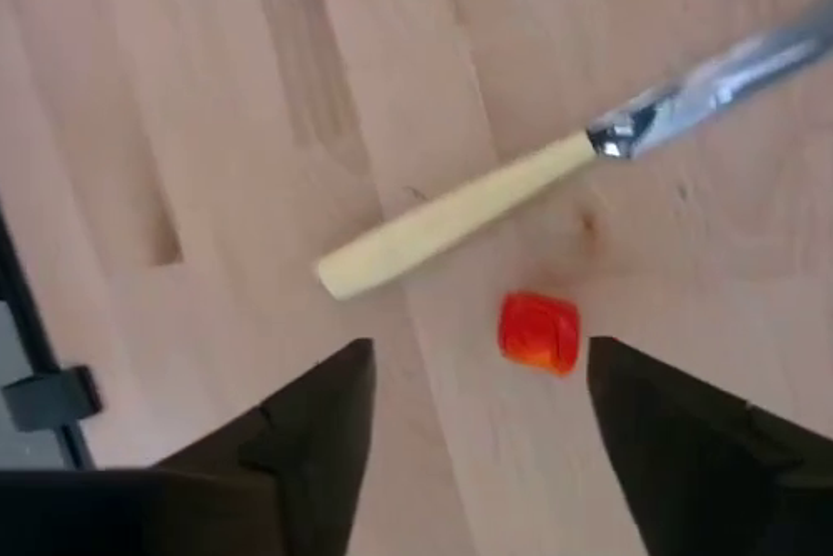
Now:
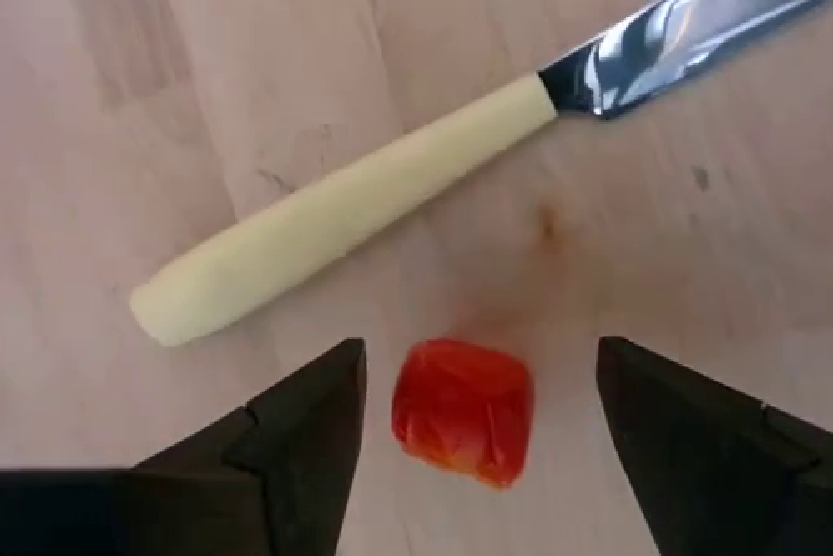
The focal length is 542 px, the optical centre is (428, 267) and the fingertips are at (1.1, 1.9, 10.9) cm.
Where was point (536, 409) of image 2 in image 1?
[581, 335]
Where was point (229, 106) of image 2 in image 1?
[383, 144]
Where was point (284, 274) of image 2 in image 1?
[421, 253]
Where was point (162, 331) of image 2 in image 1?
[339, 290]
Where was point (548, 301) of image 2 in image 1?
[590, 268]
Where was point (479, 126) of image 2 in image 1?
[550, 161]
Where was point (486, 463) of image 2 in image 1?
[556, 360]
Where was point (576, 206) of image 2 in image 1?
[607, 210]
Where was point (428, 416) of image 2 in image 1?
[521, 333]
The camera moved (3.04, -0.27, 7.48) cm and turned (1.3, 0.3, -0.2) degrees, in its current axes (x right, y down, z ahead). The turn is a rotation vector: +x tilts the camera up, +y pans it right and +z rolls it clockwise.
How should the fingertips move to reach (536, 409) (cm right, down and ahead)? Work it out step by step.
Same point in image 1: (581, 335)
Lens distortion: small
With the camera's turn undone = (581, 335) rotated by (-1.3, -0.3, 0.2) degrees = (578, 348)
Parallax in y = 348 - 409 = -61 px
Pixels from centre = 348 - 267 = 81 px
Depth = (focal length * move down - pixels from centre * move ahead) / parallax = (542 * (-0.27) - 81 * 7.48) / (-61) = (-146.34 - 605.88) / (-61) = -752.22 / (-61) = 12.3 cm
Right of the camera = (x - centre x) * depth / focal length = (536 - 428) * 12.3 / 542 = 2.5 cm
Down from the camera = (y - centre y) * depth / focal length = (409 - 267) * 12.3 / 542 = 3.2 cm
From the fingertips = (right, down, depth) - fingertips = (2.5, 3.2, 12.3) - (1.1, 1.9, 10.9) = (1.4, 1.3, 1.4) cm
Would closing now pinch that exact spot? maybe
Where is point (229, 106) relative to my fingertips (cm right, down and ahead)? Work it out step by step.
Same point in image 1: (383, 144)
Lens distortion: small
With the camera's turn undone = (383, 144) rotated by (-1.3, -0.3, 0.2) degrees = (381, 157)
Parallax in x = 381 - 229 = 152 px
Pixels from centre = 381 - 428 = -47 px
Depth = (focal length * move right - pixels from centre * move ahead) / parallax = (542 * 3.04 - (-47) * 7.48) / 152 = (1647.68 - (-351.56)) / 152 = 1999.24 / 152 = 13.2 cm
Right of the camera = (x - centre x) * depth / focal length = (229 - 428) * 13.2 / 542 = -4.8 cm
Down from the camera = (y - centre y) * depth / focal length = (106 - 267) * 13.2 / 542 = -3.9 cm
From the fingertips = (right, down, depth) - fingertips = (-4.8, -3.9, 13.2) - (1.1, 1.9, 10.9) = (-5.9, -5.8, 2.3) cm
Would closing now pinch that exact spot? no
